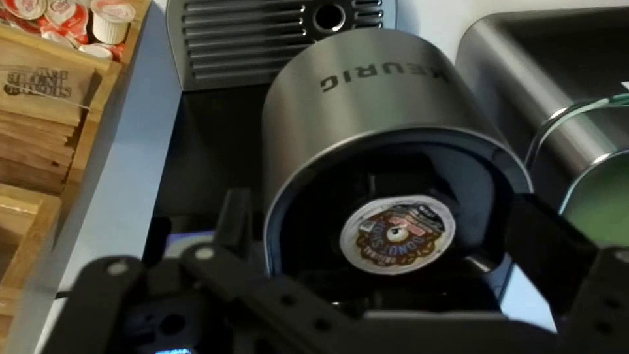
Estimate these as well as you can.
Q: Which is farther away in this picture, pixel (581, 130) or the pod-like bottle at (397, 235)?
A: pixel (581, 130)
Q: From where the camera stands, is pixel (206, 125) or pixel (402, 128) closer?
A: pixel (402, 128)
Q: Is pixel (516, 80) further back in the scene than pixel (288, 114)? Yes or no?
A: yes
